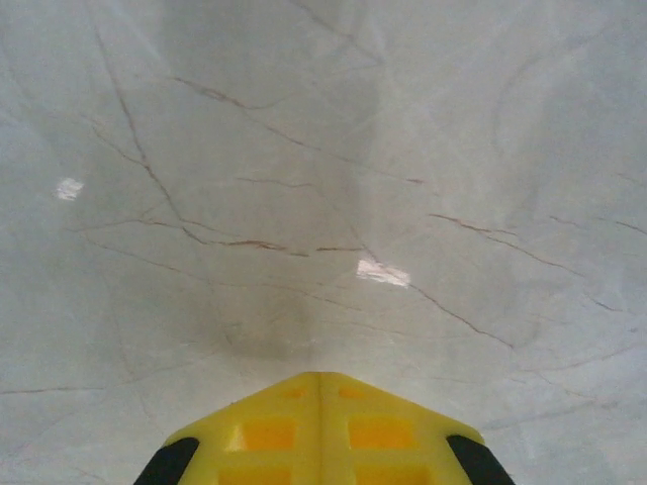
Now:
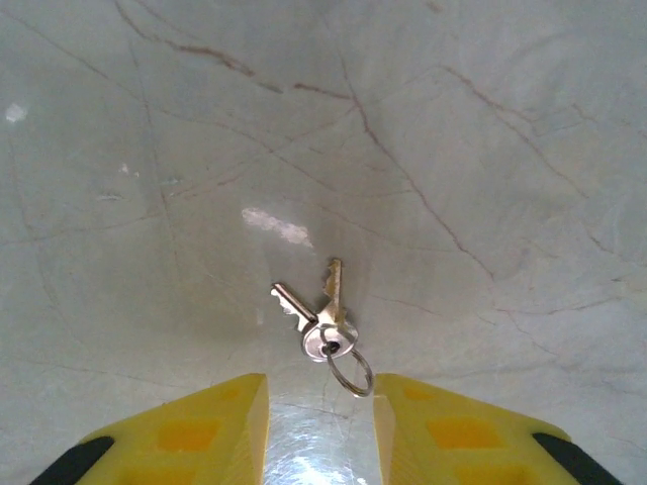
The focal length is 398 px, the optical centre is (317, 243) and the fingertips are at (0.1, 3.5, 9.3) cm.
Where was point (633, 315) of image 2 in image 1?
out of view
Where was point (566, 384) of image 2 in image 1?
[610, 419]
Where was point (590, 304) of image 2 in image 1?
[614, 353]
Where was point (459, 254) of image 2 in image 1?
[477, 335]
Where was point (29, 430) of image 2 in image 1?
out of view
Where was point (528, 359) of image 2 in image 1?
[564, 404]
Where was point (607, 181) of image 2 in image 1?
[598, 261]
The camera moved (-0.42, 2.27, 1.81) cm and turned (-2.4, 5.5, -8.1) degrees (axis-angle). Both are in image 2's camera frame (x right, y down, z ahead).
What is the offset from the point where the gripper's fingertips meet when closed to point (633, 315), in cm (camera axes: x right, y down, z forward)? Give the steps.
Same point in image 1: out of view, so can't triangulate
Depth: about 11.9 cm
Right of the camera: about 9.6 cm
Down from the camera: about 2.2 cm
Offset = (right, down, depth) - fingertips = (9.6, 2.2, 11.9) - (0.1, 3.5, 9.3) = (9.5, -1.3, 2.6) cm
If I closed now, would that point be between the fingertips? no
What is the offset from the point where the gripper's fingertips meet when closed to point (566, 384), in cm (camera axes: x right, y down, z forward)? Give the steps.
Same point in image 1: (610, 419)
Lens distortion: small
Without the rotation = (610, 419) rotated by (2.4, -5.5, 8.1) degrees = (527, 424)
Disparity in y = 424 - 384 = 40 px
Pixels from centre = 424 - 243 = 181 px
Depth = (focal length * move down - pixels from centre * move ahead) / disparity = (398 * 2.27 - 181 * 1.81) / 40 = (903.46 - 327.61) / 40 = 575.85 / 40 = 14.4 cm
Right of the camera = (x - centre x) * depth / focal length = (566 - 317) * 14.4 / 398 = 9.0 cm
Down from the camera = (y - centre y) * depth / focal length = (384 - 243) * 14.4 / 398 = 5.1 cm
Offset = (right, down, depth) - fingertips = (9.0, 5.1, 14.4) - (0.1, 3.5, 9.3) = (8.9, 1.6, 5.1) cm
If I closed now, would that point be between the fingertips? no
